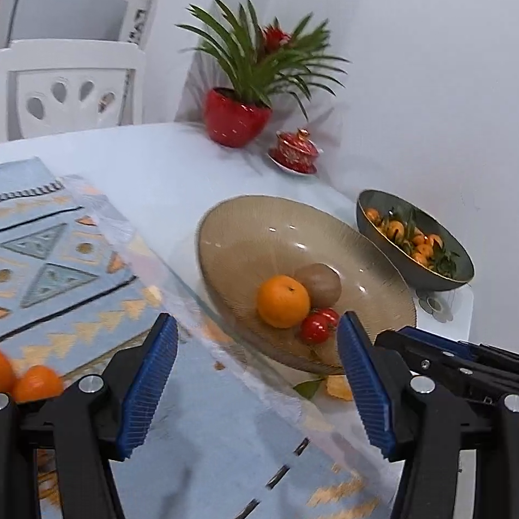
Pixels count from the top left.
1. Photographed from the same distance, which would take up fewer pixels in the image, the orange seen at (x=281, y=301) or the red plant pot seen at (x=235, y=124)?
the orange
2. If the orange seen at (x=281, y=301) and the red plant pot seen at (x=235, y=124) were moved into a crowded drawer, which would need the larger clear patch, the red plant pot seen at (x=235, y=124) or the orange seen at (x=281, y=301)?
the red plant pot
